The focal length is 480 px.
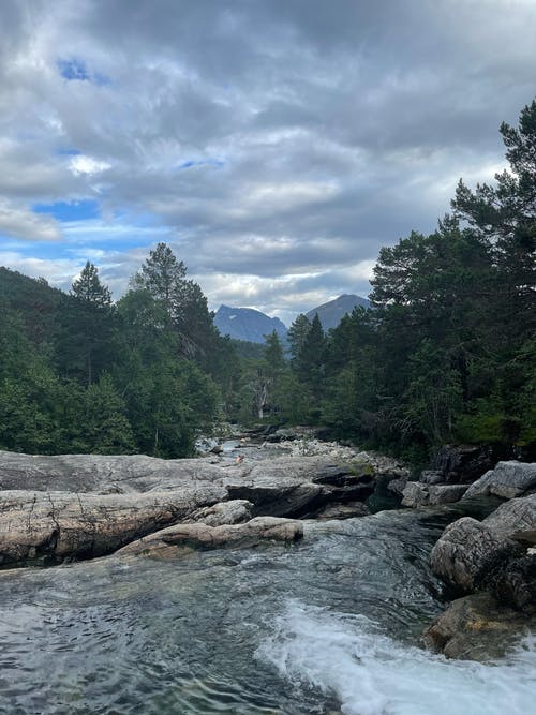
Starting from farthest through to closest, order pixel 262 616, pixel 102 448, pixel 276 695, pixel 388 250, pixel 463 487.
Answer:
pixel 388 250
pixel 102 448
pixel 463 487
pixel 262 616
pixel 276 695

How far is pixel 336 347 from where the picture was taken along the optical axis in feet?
242

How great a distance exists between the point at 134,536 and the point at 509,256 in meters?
27.2

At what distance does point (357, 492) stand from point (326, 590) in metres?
13.2

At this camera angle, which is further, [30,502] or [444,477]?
[444,477]

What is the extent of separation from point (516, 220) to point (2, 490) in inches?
1263

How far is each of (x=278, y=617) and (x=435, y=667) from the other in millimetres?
3866

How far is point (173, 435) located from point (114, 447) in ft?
23.4

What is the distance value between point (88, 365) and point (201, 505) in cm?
3142

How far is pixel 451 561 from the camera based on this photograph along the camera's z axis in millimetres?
13211

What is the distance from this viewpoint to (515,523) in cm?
1561

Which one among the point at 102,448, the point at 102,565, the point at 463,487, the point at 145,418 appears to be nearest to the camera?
the point at 102,565

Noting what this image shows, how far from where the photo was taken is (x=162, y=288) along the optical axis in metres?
75.1

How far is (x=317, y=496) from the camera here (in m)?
23.8

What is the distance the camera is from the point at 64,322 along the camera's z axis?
46750 millimetres

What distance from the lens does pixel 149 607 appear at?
11953mm

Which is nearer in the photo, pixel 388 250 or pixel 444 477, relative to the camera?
pixel 444 477

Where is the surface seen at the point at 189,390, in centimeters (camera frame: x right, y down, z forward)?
(-844, 356, 5116)

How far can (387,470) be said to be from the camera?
38.3 meters

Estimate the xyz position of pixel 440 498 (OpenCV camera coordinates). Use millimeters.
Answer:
(8964, 7373, 24875)

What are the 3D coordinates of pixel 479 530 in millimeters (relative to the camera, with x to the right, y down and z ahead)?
(5813, 4739, 13109)

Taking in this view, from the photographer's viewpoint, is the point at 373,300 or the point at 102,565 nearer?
the point at 102,565

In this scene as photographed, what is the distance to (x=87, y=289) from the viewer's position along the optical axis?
158ft
